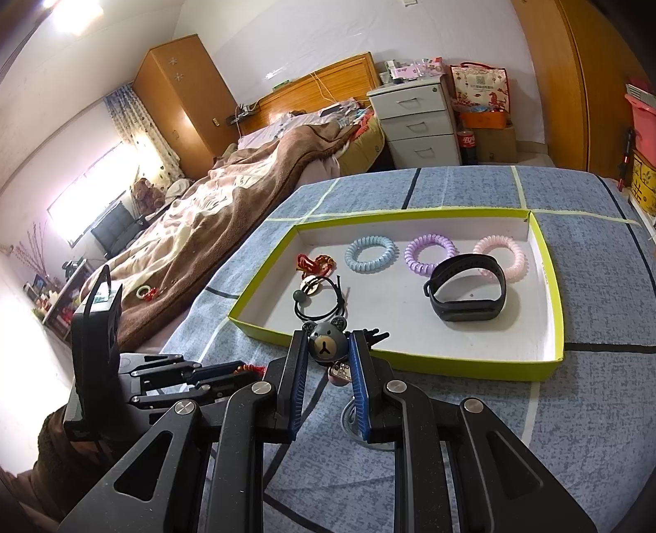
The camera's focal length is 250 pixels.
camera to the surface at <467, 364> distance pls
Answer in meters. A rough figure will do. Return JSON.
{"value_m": 0.12}
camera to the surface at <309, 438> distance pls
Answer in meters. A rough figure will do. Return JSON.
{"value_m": 0.15}
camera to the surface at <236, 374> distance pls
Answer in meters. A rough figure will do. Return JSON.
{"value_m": 0.20}
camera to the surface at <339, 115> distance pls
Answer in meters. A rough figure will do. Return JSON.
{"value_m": 1.35}
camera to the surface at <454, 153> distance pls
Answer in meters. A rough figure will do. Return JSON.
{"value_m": 1.13}
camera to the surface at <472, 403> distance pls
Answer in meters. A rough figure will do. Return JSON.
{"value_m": 0.06}
